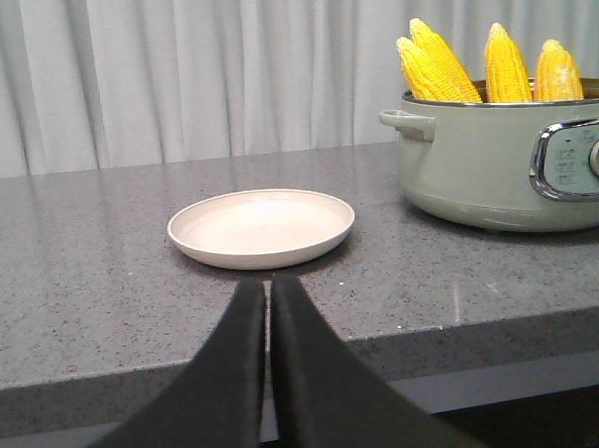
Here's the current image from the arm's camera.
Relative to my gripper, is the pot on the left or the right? right
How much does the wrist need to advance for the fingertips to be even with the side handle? 15.3 in
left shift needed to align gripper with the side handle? no
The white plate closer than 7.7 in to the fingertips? no
